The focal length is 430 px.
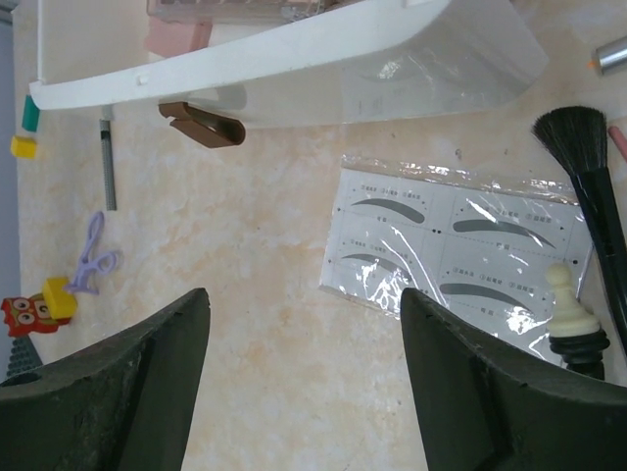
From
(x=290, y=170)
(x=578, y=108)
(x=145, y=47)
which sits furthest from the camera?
(x=290, y=170)

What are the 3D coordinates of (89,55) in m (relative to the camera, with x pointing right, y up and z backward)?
(-0.138, 0.111, -0.260)

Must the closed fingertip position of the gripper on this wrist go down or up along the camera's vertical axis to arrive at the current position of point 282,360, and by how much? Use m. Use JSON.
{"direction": "down", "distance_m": 0.074}

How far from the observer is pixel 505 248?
22.2 centimetres

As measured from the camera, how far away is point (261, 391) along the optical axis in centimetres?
33.8

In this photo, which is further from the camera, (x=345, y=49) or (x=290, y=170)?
(x=290, y=170)

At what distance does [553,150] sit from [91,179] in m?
0.509

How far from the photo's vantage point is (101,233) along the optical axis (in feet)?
1.676

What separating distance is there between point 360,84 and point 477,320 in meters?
0.154

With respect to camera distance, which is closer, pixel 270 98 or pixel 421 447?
pixel 270 98

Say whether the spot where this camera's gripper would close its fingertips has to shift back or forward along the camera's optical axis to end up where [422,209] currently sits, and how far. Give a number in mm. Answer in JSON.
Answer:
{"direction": "forward", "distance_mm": 103}

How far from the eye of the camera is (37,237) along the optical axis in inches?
25.18

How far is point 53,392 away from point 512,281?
0.696ft

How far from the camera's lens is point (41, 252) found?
628mm

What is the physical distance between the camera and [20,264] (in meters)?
0.685

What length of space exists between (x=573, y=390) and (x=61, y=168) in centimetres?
66.0

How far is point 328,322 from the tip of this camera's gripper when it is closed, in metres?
0.153

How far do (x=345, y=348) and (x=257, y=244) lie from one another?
11.0cm

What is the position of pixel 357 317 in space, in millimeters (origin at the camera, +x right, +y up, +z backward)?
(29, -54, -281)

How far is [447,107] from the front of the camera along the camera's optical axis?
0.532 feet

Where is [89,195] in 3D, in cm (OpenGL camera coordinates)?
(-28.1, 5.0, -53.1)

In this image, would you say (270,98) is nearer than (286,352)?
Yes

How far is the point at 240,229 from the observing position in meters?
0.354

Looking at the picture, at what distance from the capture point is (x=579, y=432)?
0.051 metres

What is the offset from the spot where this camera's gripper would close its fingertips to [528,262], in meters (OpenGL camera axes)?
(0.113, 0.008, -0.066)

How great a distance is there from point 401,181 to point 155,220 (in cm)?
27.8

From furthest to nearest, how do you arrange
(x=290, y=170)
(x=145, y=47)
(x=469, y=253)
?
(x=290, y=170) > (x=145, y=47) > (x=469, y=253)
